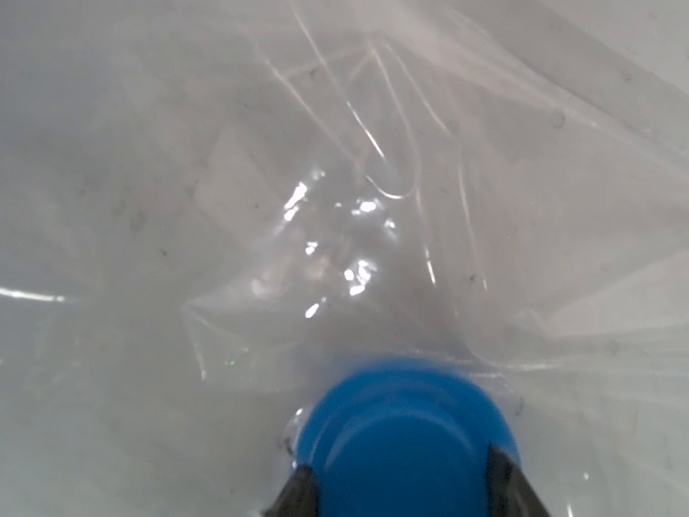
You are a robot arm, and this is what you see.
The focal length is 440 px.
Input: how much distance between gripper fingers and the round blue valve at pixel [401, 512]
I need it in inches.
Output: 0.3in
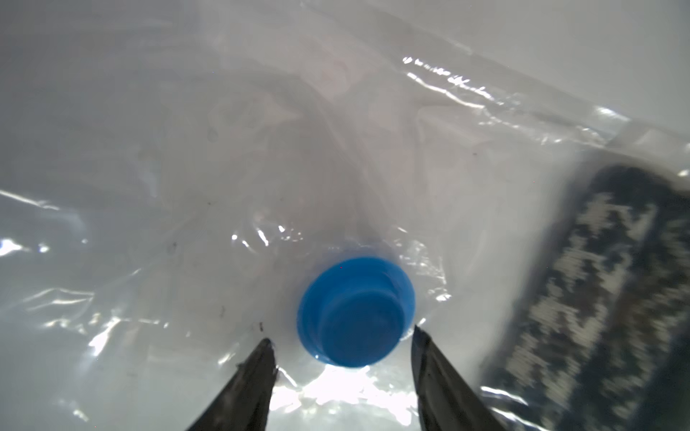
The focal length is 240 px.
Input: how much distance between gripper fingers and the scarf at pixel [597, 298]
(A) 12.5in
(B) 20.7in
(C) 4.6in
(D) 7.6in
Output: C
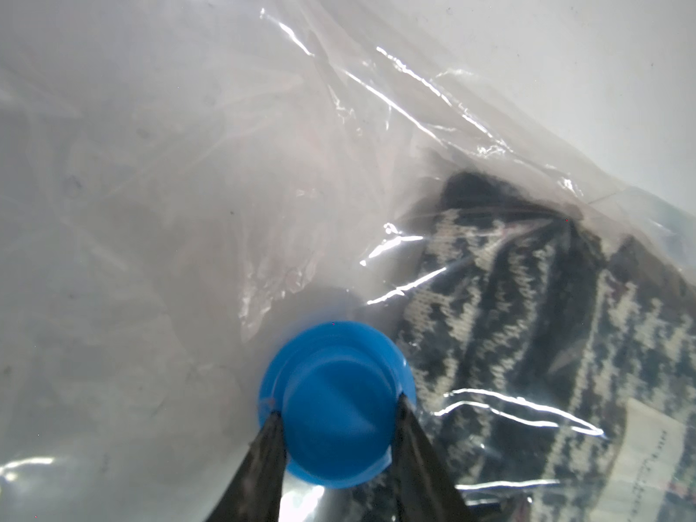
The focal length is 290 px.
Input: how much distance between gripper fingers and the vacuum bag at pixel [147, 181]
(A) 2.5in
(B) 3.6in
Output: B
